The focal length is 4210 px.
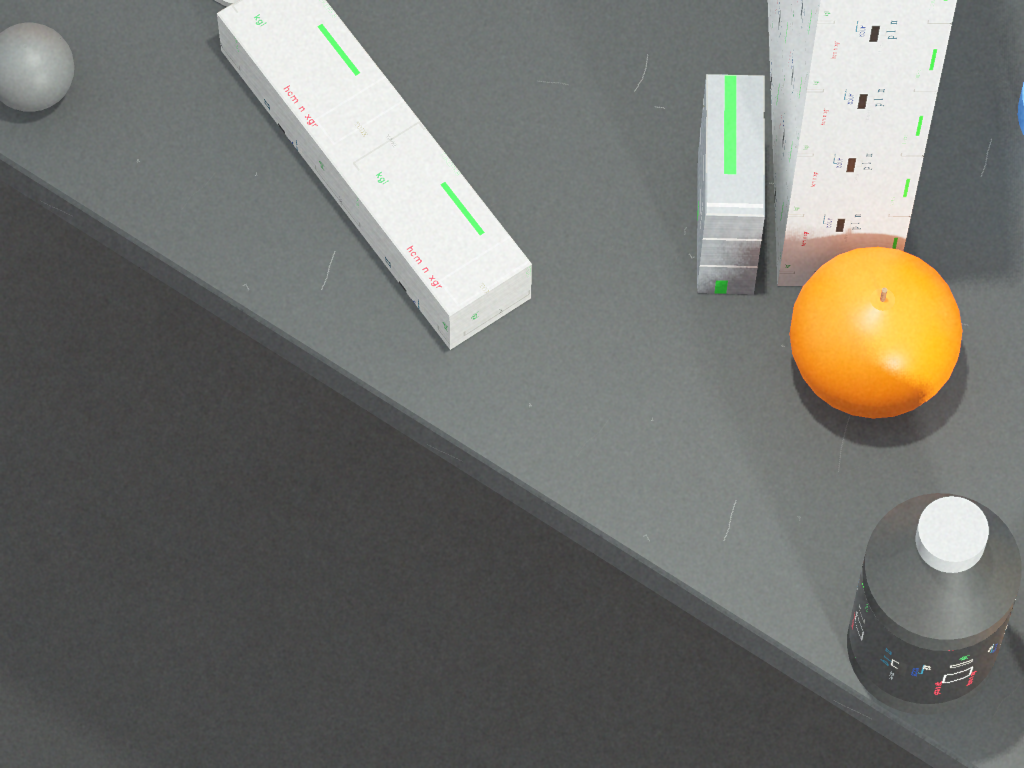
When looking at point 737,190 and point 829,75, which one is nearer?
point 829,75

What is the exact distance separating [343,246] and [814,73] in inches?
11.87

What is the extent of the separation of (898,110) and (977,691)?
0.903ft

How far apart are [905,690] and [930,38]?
0.306 metres

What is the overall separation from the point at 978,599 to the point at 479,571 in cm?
83.5

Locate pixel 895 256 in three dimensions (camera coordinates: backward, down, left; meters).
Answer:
(-1.937, -0.059, -0.176)

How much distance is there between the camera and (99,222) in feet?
6.618

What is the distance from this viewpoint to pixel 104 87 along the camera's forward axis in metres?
2.043

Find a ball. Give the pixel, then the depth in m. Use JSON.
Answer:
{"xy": [34, 67], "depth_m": 2.002}

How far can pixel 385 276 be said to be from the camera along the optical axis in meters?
2.003

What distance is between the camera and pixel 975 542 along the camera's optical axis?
1797 mm

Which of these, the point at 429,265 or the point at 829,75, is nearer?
the point at 829,75

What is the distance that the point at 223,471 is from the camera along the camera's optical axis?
8.694 ft

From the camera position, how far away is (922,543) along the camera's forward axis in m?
1.797

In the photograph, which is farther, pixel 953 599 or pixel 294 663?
pixel 294 663

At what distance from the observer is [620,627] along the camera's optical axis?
2610mm

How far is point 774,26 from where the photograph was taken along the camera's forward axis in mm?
2017

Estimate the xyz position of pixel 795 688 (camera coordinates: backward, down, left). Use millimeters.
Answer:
(-2594, 188, -175)

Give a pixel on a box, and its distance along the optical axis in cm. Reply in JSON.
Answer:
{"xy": [378, 162], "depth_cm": 198.3}
